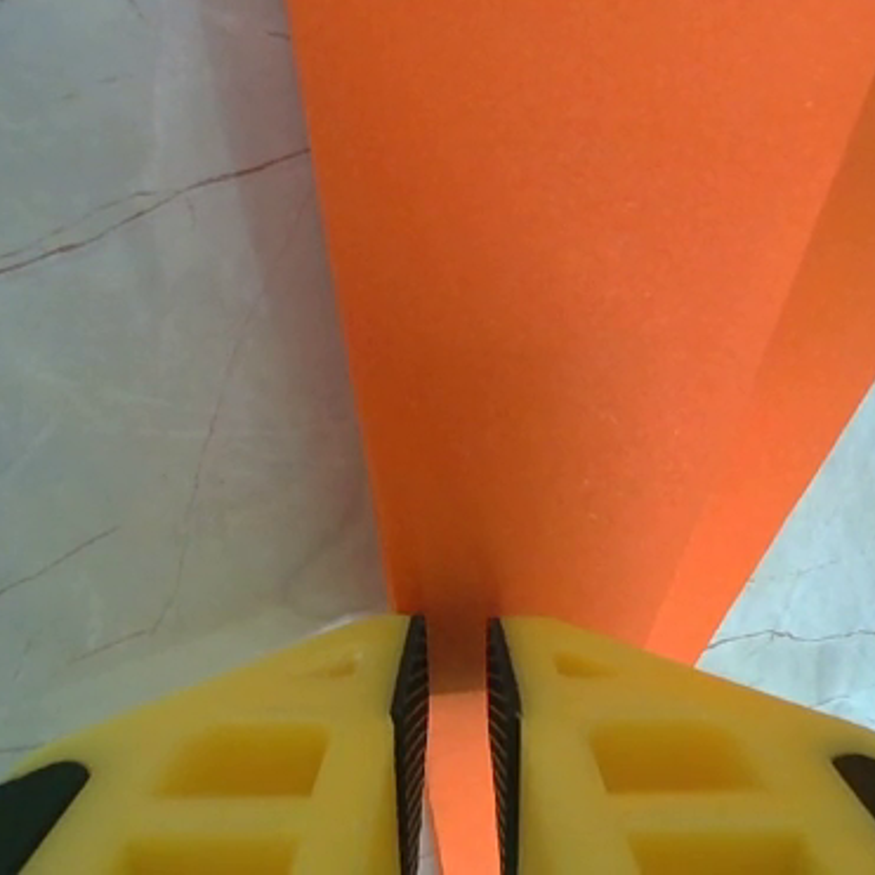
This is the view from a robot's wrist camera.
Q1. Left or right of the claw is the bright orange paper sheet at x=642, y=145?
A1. right

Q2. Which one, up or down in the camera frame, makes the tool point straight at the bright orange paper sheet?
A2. up

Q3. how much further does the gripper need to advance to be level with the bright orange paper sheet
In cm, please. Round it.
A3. 3 centimeters

